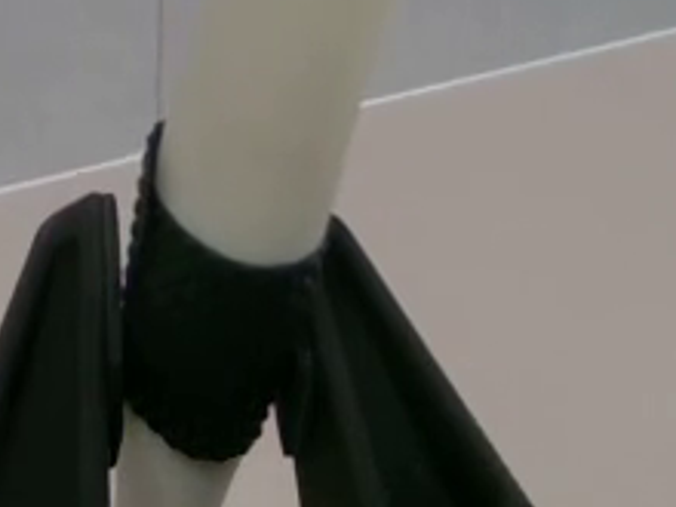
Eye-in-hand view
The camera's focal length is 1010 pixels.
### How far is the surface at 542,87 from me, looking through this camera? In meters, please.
about 0.75 m

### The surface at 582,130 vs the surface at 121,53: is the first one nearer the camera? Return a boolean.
false

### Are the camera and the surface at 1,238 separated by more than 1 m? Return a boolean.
false

